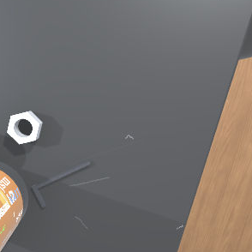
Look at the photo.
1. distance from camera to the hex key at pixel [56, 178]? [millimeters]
212 mm
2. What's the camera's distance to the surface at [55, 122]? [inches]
8.3 in
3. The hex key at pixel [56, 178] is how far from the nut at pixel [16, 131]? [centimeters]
4.2 cm
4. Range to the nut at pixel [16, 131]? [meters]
0.204 m
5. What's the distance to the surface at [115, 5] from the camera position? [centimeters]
20.5 cm
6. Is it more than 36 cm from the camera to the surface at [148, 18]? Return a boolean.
false
